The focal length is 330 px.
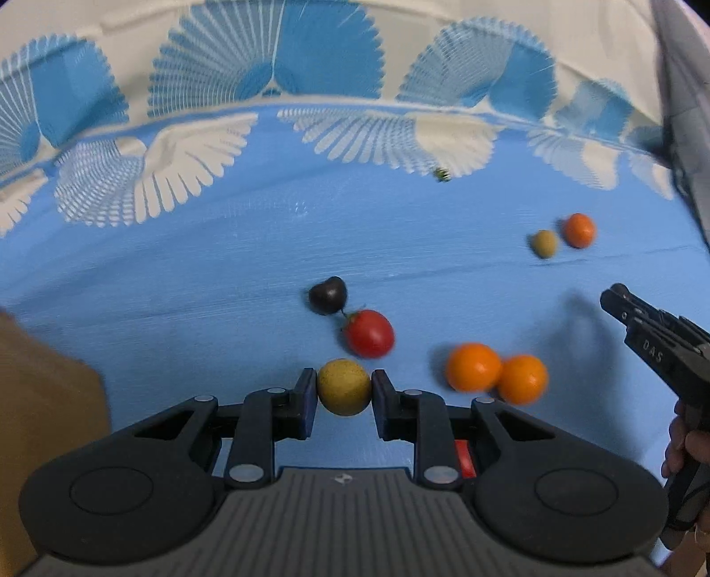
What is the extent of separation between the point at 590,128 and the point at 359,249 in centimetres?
58.2

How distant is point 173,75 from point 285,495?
0.37m

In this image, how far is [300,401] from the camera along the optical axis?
0.336ft

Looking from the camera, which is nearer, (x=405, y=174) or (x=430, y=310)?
(x=430, y=310)

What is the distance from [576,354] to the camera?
238mm

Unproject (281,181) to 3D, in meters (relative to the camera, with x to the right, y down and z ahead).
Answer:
(-0.065, -0.096, 0.281)

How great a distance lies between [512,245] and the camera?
0.28m

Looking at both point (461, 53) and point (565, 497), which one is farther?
point (461, 53)

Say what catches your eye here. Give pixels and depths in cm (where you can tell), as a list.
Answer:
- dark plum (327, 294): 21.7 cm
- yellow-green fruit (344, 385): 13.0 cm
- red tomato (370, 333): 20.5 cm
- brown cardboard box (39, 400)

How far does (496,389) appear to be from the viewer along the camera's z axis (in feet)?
0.70

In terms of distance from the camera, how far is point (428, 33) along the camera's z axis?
11.93 inches

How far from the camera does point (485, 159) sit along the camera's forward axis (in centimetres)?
34.4

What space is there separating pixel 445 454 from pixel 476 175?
323 millimetres

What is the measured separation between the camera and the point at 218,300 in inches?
8.74

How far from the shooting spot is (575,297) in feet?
0.88

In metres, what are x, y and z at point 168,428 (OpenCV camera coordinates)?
(-0.052, 0.039, 0.075)

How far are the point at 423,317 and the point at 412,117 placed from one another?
257mm
